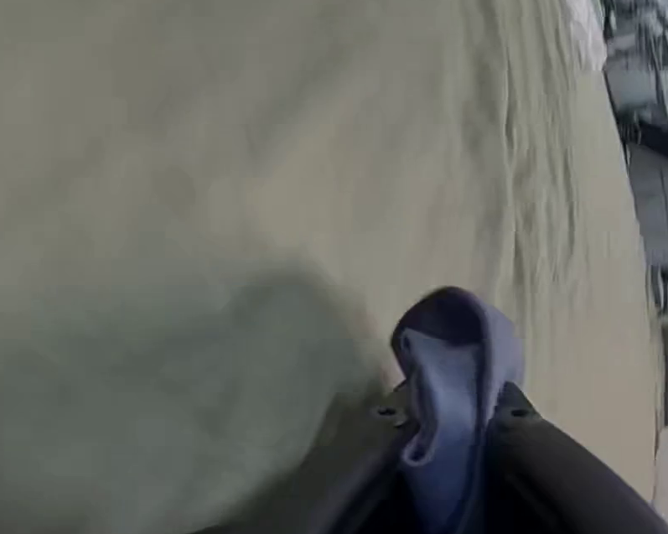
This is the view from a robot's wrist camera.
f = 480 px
quick q: the surface at (478, 410) under 5.9 centimeters from the cam?
Answer: No
Estimate the camera's range to the surface at (638, 0). In cm, please. Round it. Digits only.
Answer: 297
Give the depth of the surface at (534, 227) relative to the camera. In cm, please. Round it. Digits only.
Answer: 34
quick check: the surface at (284, 179) or the surface at (572, 24) closer to cam?
Answer: surface at (284, 179)
